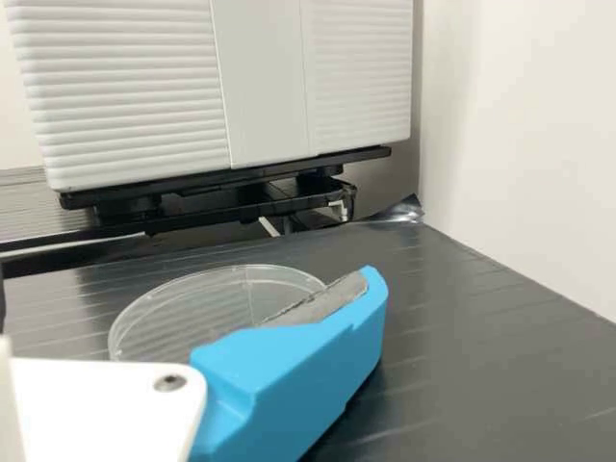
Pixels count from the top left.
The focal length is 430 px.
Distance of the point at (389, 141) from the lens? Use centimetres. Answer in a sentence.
The point at (389, 141) sits 38.5 cm from the camera.
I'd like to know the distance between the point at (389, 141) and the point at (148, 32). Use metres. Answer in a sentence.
distance from the point at (389, 141) to the point at (148, 32) is roughly 0.210 m
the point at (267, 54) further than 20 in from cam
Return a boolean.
False
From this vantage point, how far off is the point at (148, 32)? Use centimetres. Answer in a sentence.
Measured from the camera, the point at (148, 32) is 27.1 cm away.
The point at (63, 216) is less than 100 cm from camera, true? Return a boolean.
True
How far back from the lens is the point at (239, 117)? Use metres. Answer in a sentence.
From the lens, the point at (239, 117) is about 0.314 m away.
